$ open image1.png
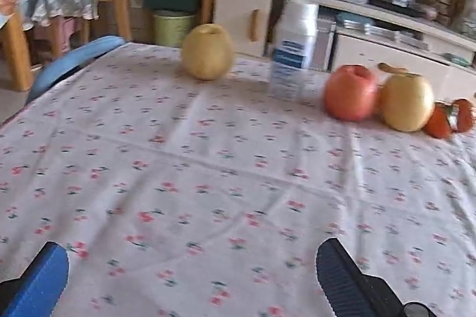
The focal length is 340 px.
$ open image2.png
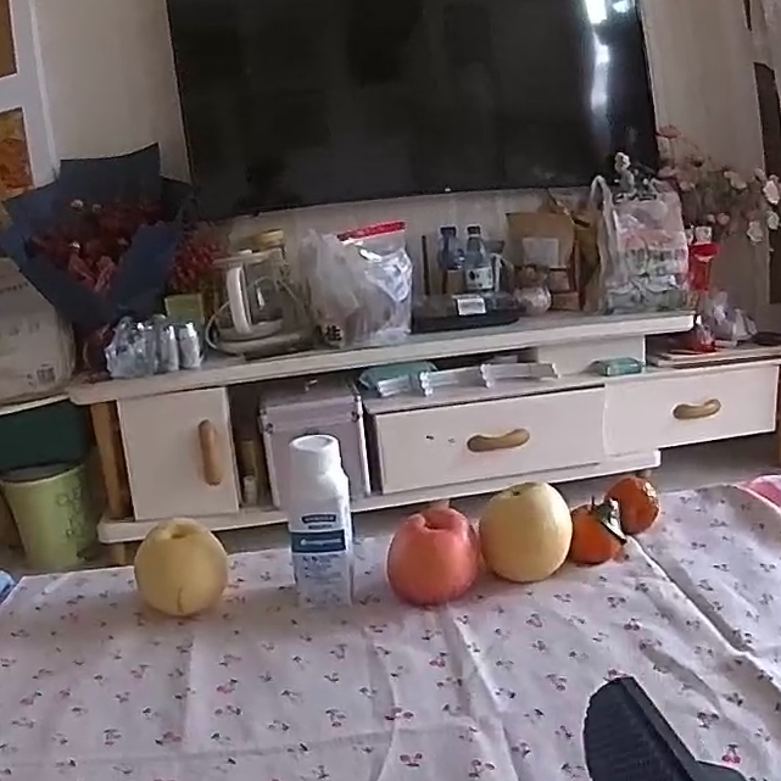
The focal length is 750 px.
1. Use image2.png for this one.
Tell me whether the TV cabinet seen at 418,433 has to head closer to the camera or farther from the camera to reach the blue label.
Closer
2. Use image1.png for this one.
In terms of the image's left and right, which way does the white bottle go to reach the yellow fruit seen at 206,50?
Left
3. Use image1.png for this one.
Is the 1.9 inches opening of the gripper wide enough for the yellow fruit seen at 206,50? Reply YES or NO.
NO
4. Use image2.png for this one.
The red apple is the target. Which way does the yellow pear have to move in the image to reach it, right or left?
Right
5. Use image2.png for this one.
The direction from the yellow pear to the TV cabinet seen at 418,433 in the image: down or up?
Up
